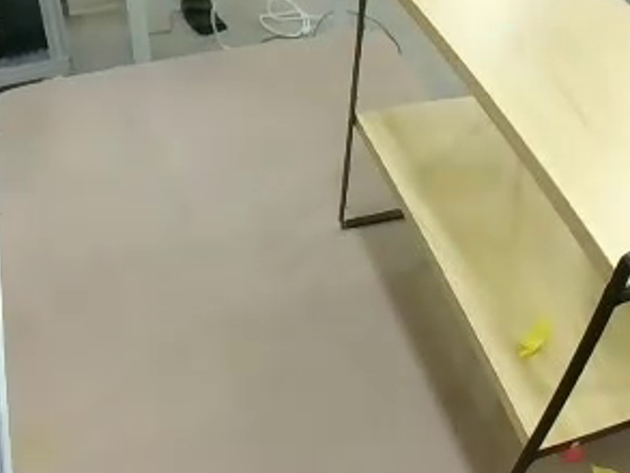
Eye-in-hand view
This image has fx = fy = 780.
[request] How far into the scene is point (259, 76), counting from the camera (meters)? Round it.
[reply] Estimated at 1.10 meters.
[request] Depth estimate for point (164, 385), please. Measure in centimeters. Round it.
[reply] Roughly 74 centimeters from the viewpoint.
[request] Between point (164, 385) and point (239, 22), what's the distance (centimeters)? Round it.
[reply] The distance is about 227 centimeters.
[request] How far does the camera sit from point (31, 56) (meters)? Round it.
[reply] I'd estimate 2.44 meters.
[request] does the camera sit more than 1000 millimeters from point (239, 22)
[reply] yes
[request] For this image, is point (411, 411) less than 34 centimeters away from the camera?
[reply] no
